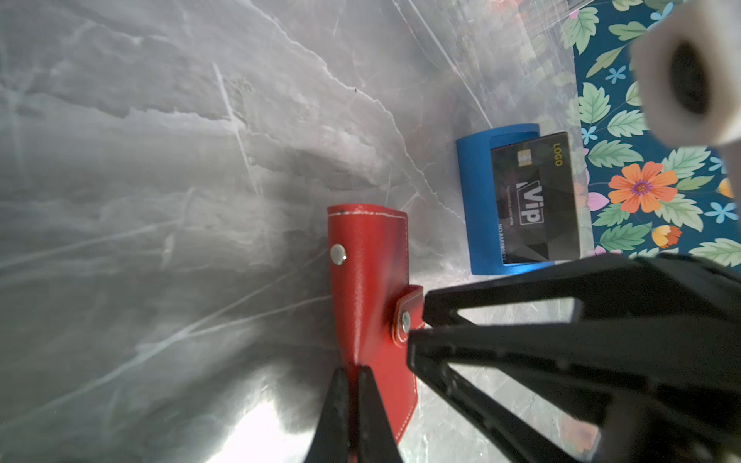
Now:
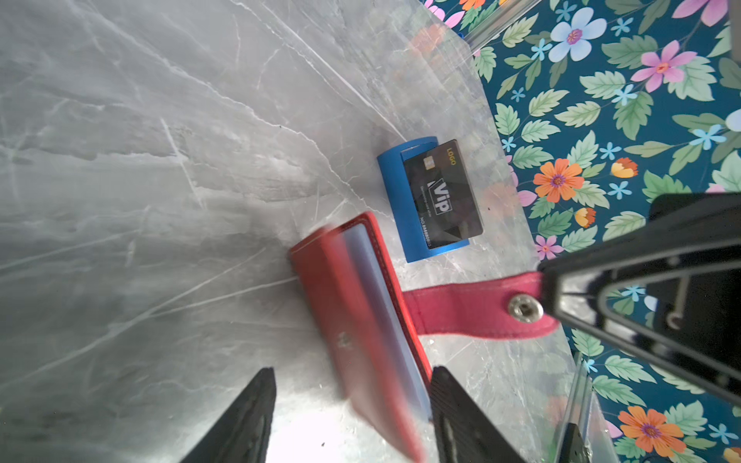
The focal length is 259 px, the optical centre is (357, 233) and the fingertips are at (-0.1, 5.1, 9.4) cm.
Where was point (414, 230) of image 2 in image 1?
[489, 238]
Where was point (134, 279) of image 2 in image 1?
[170, 286]
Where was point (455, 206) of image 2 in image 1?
[549, 219]
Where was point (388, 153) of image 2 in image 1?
[473, 138]
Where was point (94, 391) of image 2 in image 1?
[117, 430]
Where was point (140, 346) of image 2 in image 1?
[174, 374]
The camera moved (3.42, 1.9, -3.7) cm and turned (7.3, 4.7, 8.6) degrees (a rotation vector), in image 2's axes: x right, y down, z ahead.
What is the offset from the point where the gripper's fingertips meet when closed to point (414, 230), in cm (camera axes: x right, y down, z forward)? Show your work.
Same point in image 1: (489, 238)
Lens distortion: small
Corrected for the turn = (489, 238) rotated by (-7.3, -4.7, -8.6) degrees = (466, 253)
Shift in x = 466 - 414 = 52 px
Pixels from centre = 466 - 357 = 109 px
Depth = (focal length * move right - pixels from centre * move ahead) / shift = (259 * 3.42 - 109 * (-3.7)) / 52 = (885.78 - (-403.3)) / 52 = 1289.08 / 52 = 24.8 cm
Right of the camera = (x - centre x) * depth / focal length = (414 - 357) * 24.8 / 259 = 5.5 cm
Down from the camera = (y - centre y) * depth / focal length = (230 - 233) * 24.8 / 259 = -0.3 cm
Offset = (right, down, depth) - fingertips = (5.5, -0.3, 24.8) - (-0.1, 5.1, 9.4) = (5.6, -5.4, 15.4) cm
Between the fingers? no
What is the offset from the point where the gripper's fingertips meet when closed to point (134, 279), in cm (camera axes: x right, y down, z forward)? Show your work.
Same point in image 1: (170, 286)
Lens distortion: small
Corrected for the turn = (170, 286) rotated by (-7.3, -4.7, -8.6) degrees = (140, 359)
Shift in y = 359 - 279 = 80 px
Pixels from centre = 359 - 233 = 126 px
Depth = (focal length * move down - pixels from centre * move ahead) / shift = (259 * 1.9 - 126 * (-3.7)) / 80 = (492.1 - (-466.2)) / 80 = 958.3 / 80 = 12.0 cm
Right of the camera = (x - centre x) * depth / focal length = (134 - 357) * 12.0 / 259 = -10.3 cm
Down from the camera = (y - centre y) * depth / focal length = (279 - 233) * 12.0 / 259 = 2.1 cm
Offset = (right, down, depth) - fingertips = (-10.3, 2.1, 12.0) - (-0.1, 5.1, 9.4) = (-10.2, -3.0, 2.6) cm
Between the fingers? no
